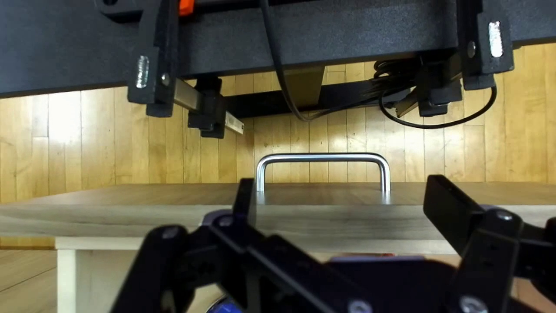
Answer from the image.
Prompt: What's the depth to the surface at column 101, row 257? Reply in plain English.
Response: The camera is separated from the surface at column 101, row 257 by 24.4 cm.

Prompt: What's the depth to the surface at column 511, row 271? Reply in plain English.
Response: The camera is separated from the surface at column 511, row 271 by 7.9 cm.

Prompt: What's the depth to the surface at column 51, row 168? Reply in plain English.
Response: The camera is separated from the surface at column 51, row 168 by 106.2 cm.

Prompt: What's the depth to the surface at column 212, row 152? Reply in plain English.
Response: The camera is separated from the surface at column 212, row 152 by 101.9 cm.

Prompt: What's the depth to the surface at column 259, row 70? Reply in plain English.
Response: The camera is separated from the surface at column 259, row 70 by 23.0 cm.

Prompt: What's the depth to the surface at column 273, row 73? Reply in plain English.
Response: The camera is separated from the surface at column 273, row 73 by 100.2 cm.

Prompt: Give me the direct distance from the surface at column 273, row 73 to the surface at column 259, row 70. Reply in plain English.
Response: The straight-line distance between the surface at column 273, row 73 and the surface at column 259, row 70 is 79.6 cm.

